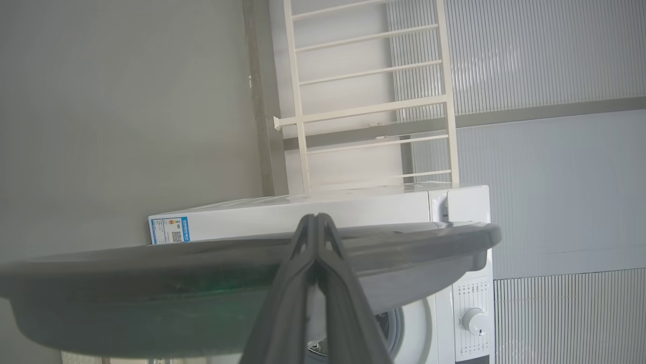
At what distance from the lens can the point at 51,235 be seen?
392mm

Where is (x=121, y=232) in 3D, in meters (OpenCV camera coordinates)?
(-0.434, 0.118, 0.513)

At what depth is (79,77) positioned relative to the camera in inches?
17.76

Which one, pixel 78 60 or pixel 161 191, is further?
pixel 161 191

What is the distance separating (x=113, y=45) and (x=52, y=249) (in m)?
0.435

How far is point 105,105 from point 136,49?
178 millimetres

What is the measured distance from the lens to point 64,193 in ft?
1.368

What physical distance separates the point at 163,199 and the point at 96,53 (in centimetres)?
35.3

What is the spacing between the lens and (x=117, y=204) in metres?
0.510

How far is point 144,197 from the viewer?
22.54 inches

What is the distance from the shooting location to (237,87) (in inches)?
38.85

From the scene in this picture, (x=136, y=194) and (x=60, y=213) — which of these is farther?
(x=136, y=194)

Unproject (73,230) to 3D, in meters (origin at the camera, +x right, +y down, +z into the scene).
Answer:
(-0.455, 0.096, 0.425)

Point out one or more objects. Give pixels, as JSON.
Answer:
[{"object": "white rack", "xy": [373, 100]}]

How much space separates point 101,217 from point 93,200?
0.036m

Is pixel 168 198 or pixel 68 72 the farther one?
pixel 168 198

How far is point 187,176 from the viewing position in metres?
0.706

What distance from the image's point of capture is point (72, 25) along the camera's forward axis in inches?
17.25
